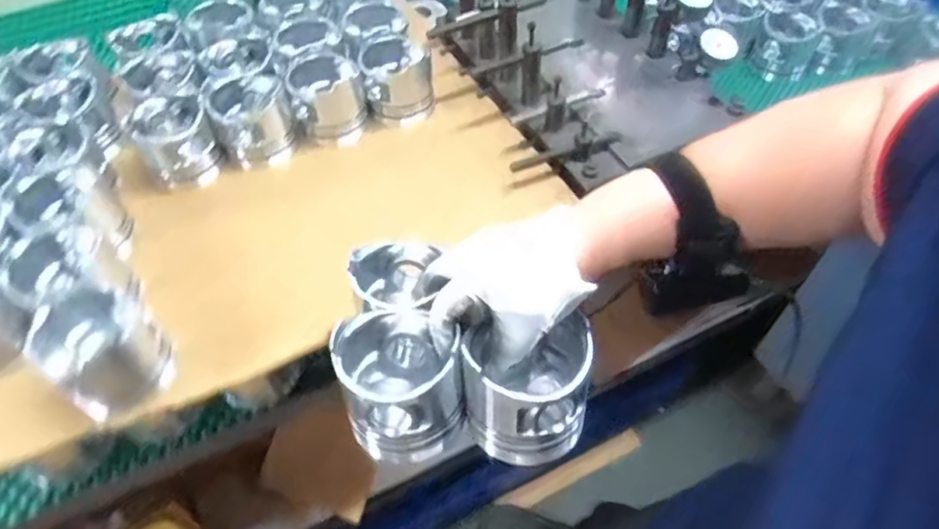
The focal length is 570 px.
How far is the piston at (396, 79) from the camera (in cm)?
76.0
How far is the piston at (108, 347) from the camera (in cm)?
51.6
